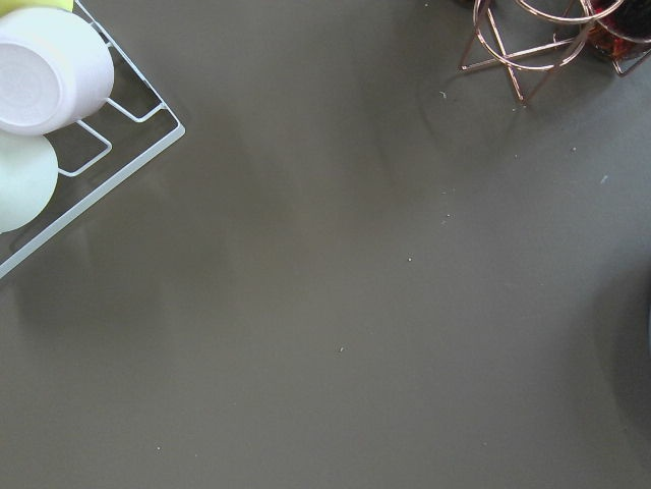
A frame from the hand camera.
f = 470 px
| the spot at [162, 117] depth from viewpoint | 415 millimetres. |
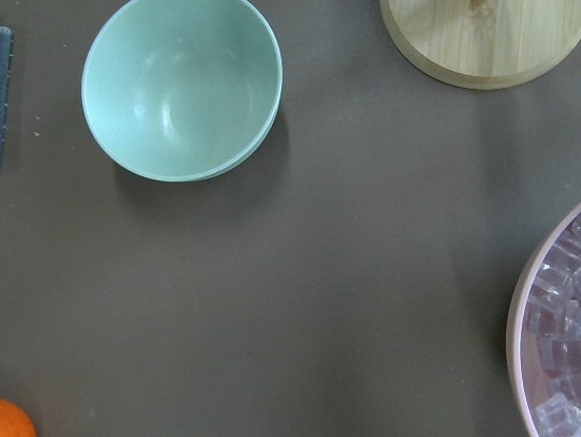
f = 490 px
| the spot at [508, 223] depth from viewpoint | 337 millimetres. |
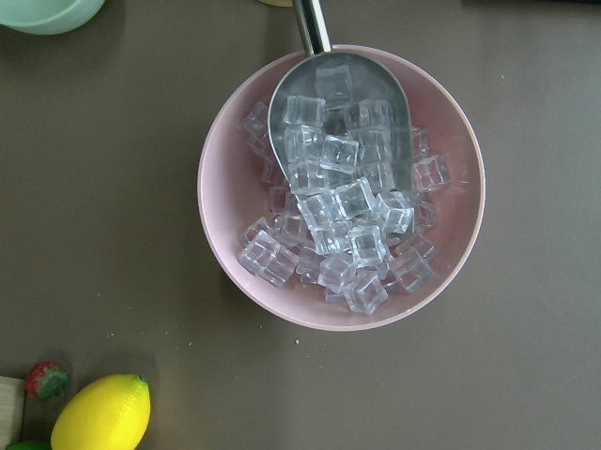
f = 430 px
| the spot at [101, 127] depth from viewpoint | 415 millimetres. |
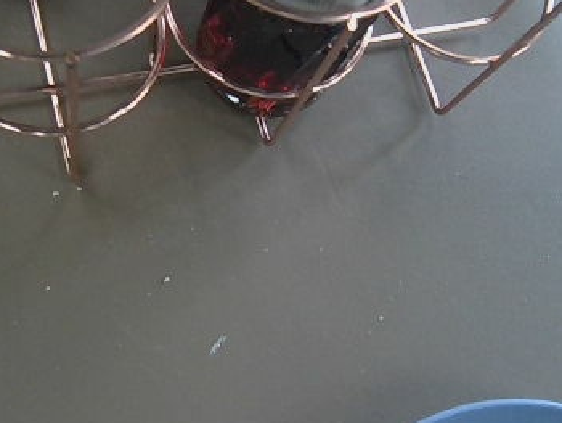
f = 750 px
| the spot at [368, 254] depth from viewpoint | 344 millimetres. |
